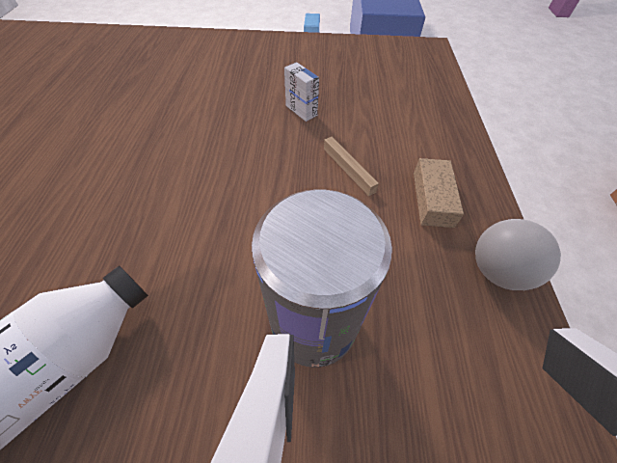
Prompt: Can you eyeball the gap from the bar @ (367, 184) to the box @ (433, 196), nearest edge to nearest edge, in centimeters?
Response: 4 cm.

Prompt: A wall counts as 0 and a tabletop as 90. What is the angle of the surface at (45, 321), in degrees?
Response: 77 degrees.

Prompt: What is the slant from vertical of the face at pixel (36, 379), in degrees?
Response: 33 degrees.

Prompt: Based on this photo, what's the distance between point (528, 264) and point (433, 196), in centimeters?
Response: 10 cm.

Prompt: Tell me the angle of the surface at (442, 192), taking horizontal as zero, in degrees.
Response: 0 degrees.

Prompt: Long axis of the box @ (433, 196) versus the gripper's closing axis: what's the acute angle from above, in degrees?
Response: 84 degrees.

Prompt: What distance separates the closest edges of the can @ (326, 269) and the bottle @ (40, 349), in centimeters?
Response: 9 cm.

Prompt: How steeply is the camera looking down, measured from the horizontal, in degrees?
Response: 55 degrees.

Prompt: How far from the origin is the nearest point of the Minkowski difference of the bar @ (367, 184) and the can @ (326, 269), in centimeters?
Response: 11 cm.

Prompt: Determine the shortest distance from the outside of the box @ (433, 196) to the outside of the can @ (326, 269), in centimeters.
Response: 11 cm.

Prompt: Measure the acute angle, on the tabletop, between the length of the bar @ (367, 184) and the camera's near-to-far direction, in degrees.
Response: 33 degrees.

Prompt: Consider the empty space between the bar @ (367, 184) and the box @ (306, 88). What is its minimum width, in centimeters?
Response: 5 cm.

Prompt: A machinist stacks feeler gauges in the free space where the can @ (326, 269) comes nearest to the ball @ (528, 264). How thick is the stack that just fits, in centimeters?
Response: 11 cm.

